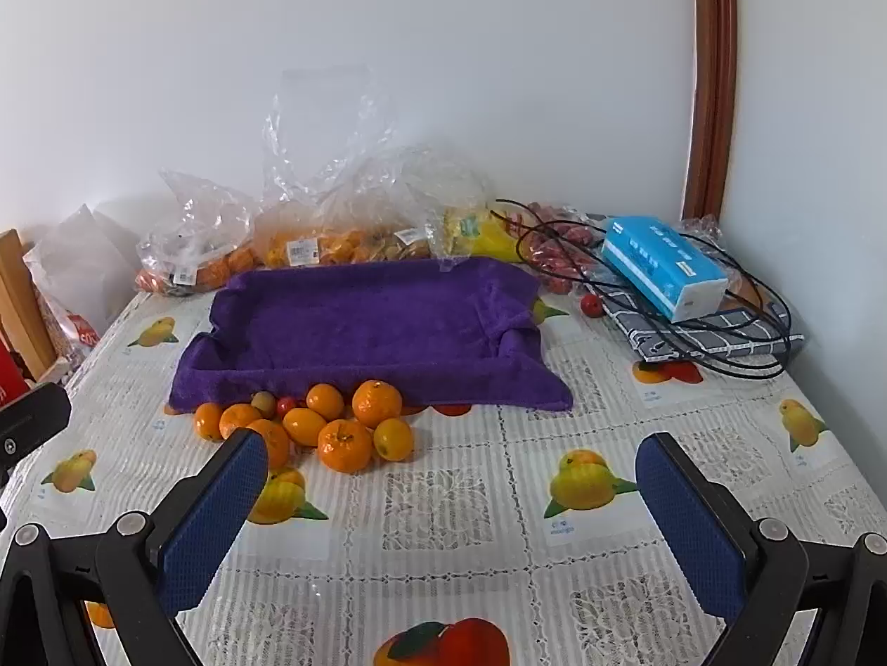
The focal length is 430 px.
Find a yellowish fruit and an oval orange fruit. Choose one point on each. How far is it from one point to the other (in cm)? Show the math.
Yellowish fruit: pixel (391, 434), depth ≈ 32.7 cm
Oval orange fruit: pixel (375, 400), depth ≈ 35.0 cm
Difference across the image ≈ 2.8 cm
Depth difference = 35.0 - 32.7 = 2.3 cm
Total distance = sqrt(difference across the image^2 + depth difference^2) = sqrt(2.8^2 + 2.3^2) = 3.6 cm
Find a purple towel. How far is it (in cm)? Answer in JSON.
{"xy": [453, 336], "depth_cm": 46.7}
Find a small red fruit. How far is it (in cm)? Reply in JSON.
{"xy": [590, 304], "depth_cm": 48.9}
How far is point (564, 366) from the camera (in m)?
0.426
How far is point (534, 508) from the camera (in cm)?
29.3
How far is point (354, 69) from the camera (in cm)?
49.0
